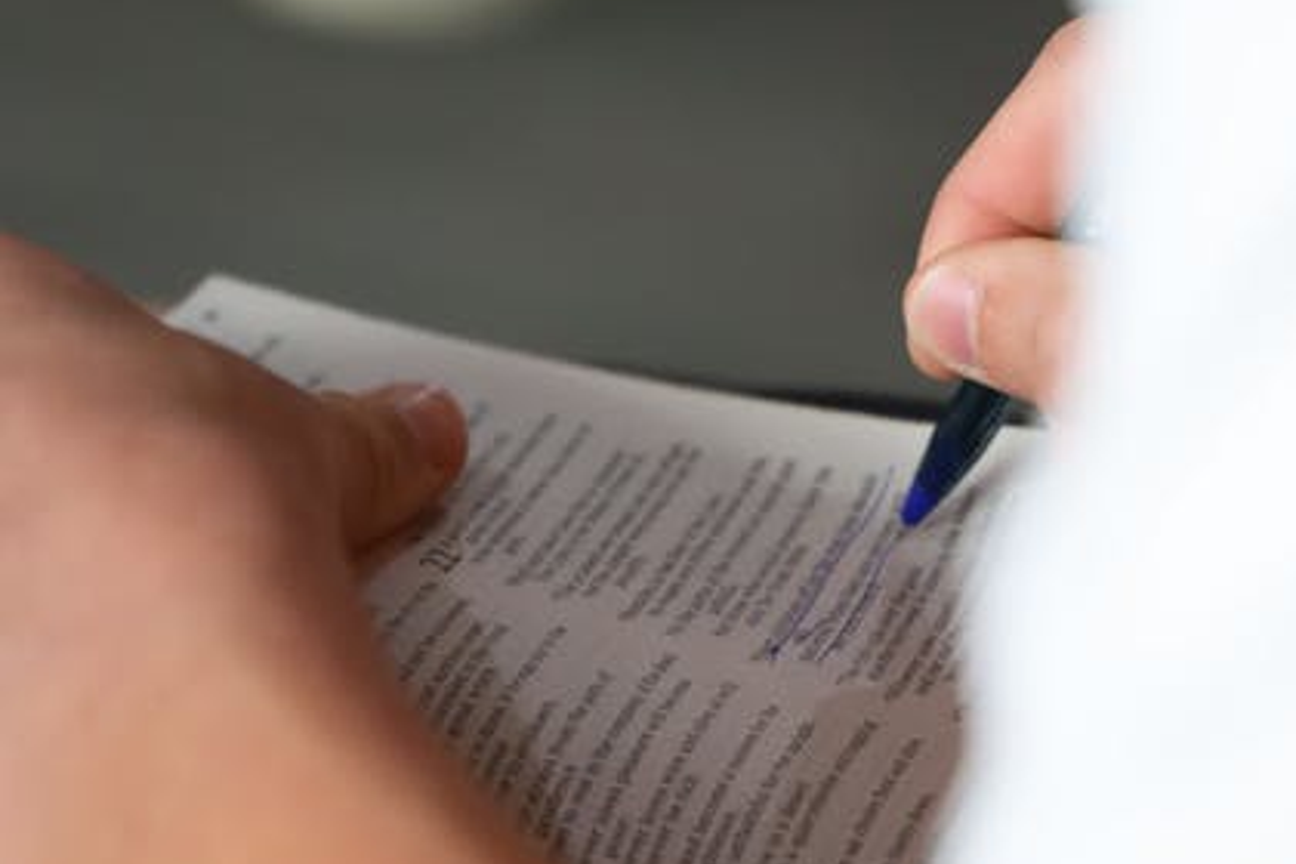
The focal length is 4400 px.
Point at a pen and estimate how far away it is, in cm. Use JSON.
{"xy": [970, 421], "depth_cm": 74.2}
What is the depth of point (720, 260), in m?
1.647
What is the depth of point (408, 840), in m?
0.575
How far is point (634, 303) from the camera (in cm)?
160.9
